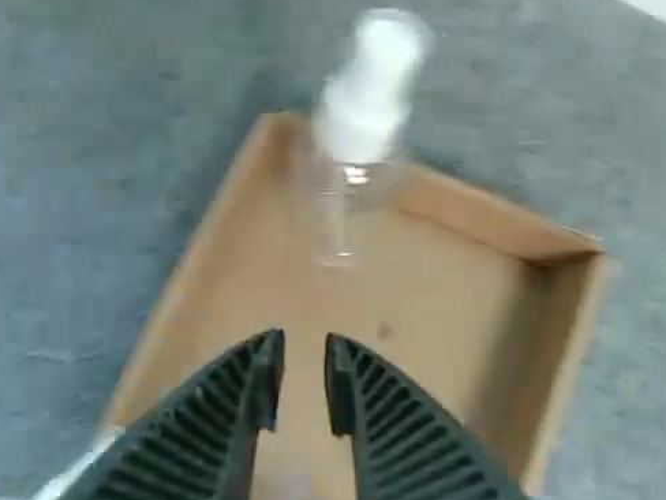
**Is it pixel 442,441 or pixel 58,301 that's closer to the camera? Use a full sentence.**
For pixel 442,441 versus pixel 58,301, closer to the camera is pixel 442,441.

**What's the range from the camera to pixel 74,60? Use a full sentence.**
Pixel 74,60 lies at roughly 30.0 centimeters from the camera.

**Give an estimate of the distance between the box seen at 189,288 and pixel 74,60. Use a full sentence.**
The straight-line distance between the box seen at 189,288 and pixel 74,60 is 13.4 centimeters.

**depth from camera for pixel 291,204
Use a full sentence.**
Relative to the camera, pixel 291,204 sits at a depth of 28.4 centimeters.

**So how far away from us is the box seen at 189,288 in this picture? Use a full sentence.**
The estimated depth of the box seen at 189,288 from the camera is 25.4 centimeters.

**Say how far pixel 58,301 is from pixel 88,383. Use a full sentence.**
The 3D distance between pixel 58,301 and pixel 88,383 comes to 3.8 centimeters.

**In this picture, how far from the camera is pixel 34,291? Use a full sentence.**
The distance between the camera and pixel 34,291 comes out to 27.4 centimeters.

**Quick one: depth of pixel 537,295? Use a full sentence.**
Along the camera's viewing axis, pixel 537,295 is 27.2 centimeters out.

